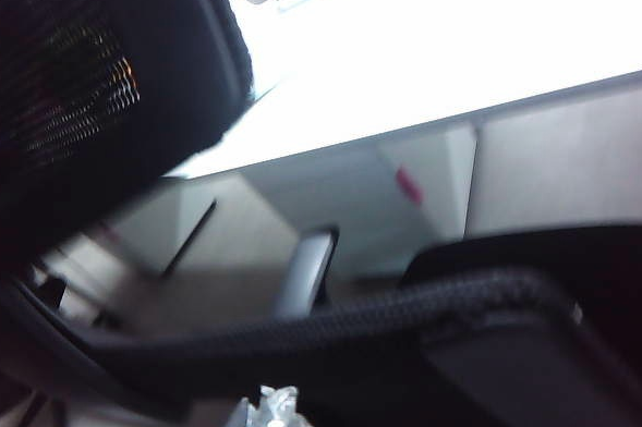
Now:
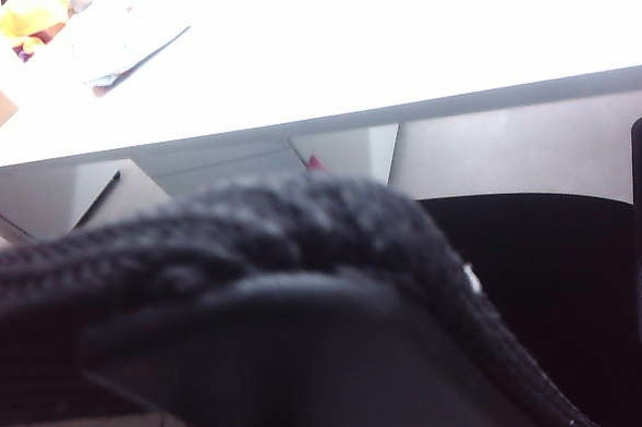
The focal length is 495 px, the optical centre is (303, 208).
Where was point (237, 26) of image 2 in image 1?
[339, 60]
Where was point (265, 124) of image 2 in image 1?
[376, 131]
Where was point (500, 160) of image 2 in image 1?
[584, 164]
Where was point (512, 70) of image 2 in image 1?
[576, 72]
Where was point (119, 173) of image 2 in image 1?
[215, 201]
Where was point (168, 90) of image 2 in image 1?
[287, 115]
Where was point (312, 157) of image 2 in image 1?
[399, 169]
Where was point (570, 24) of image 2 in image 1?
[620, 34]
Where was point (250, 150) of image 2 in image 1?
[346, 165]
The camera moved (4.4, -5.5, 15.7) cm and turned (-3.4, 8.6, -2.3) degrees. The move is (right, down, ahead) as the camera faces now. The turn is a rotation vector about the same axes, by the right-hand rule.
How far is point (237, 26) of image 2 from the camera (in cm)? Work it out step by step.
Match in image 1: (339, 60)
Lens distortion: small
With the camera's turn undone = (339, 60) rotated by (3.4, -8.6, 2.3) degrees = (271, 28)
Parallax in x = 271 − 237 = 34 px
Pixels from centre = 271 − 303 = -32 px
Depth = (focal length × move right − pixels from centre × move ahead) ÷ parallax = (495 × 4.4 − (-32) × 15.7) ÷ 34 = (2178 − (-502.4)) ÷ 34 = 2680.4 ÷ 34 = 78.8 cm
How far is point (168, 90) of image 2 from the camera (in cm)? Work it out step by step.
Match in image 1: (287, 115)
Lens distortion: small
With the camera's turn undone = (287, 115) rotated by (3.4, -8.6, 2.3) degrees = (215, 80)
Parallax in x = 215 − 168 = 47 px
Pixels from centre = 215 − 303 = -88 px
Depth = (focal length × move right − pixels from centre × move ahead) ÷ parallax = (495 × 4.4 − (-88) × 15.7) ÷ 47 = (2178 − (-1381.6)) ÷ 47 = 3559.6 ÷ 47 = 75.7 cm
